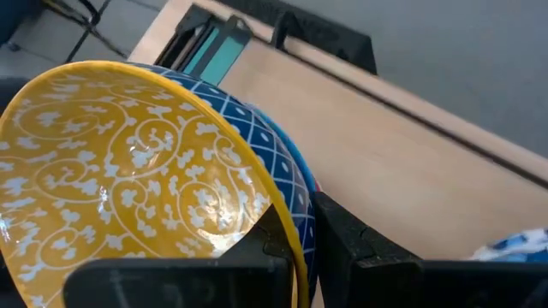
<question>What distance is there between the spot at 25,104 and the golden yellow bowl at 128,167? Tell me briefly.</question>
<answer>Straight line: 47 millimetres.</answer>
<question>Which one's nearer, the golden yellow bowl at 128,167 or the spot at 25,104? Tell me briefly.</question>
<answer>The spot at 25,104, it seems.</answer>
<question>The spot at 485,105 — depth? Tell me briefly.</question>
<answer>Roughly 954 millimetres from the viewpoint.</answer>
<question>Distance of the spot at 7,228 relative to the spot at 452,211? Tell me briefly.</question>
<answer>~225 millimetres</answer>
